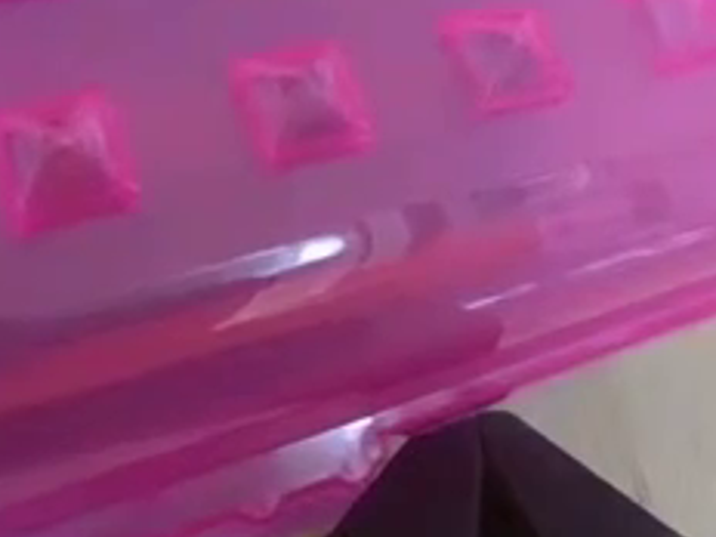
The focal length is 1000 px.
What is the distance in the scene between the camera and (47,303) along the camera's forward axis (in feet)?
0.289

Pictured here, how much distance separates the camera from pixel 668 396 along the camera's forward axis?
0.152 metres

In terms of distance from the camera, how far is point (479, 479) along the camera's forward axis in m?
0.087

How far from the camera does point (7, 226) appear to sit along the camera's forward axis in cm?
8.9

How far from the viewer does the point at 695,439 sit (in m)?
0.151

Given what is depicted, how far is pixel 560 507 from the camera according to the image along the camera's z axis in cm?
7.9
